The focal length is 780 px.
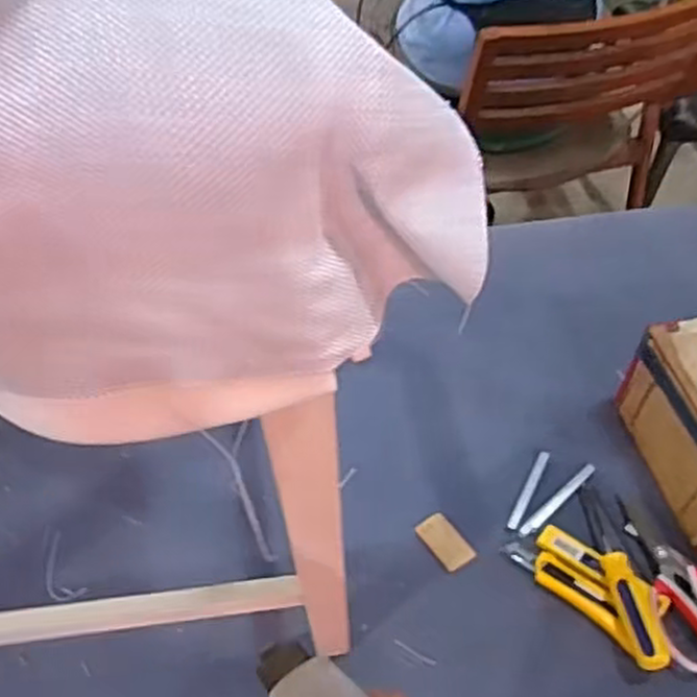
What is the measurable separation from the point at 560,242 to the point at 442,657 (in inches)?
22.11

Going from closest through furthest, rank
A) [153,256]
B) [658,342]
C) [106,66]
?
[106,66] → [153,256] → [658,342]

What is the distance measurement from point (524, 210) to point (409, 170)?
1905mm

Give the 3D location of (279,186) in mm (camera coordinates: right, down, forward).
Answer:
(-26, -56, 283)

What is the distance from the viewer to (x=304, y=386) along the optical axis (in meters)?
0.350

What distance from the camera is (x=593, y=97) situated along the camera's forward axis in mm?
1564

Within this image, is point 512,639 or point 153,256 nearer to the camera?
point 153,256

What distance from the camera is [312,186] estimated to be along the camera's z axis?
29.4 centimetres

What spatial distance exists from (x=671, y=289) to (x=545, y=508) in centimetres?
41.9

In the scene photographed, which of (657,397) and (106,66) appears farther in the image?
(657,397)

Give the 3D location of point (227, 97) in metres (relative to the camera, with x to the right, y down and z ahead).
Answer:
(-0.041, -0.082, 0.265)

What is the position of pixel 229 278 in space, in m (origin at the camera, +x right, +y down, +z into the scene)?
(-0.047, -0.026, 0.298)

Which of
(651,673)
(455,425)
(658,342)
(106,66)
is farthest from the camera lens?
(455,425)

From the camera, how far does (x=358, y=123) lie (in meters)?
0.291

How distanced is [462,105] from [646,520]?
2.798 ft

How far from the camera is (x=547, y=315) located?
1.032 metres

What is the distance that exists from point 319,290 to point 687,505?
648 millimetres

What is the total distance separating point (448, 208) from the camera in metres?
0.349

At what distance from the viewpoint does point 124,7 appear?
0.254 metres

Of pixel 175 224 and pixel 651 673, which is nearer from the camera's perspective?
pixel 175 224

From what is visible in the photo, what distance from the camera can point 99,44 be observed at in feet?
0.823

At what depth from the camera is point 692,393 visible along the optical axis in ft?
2.558

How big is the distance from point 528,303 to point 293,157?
785 millimetres
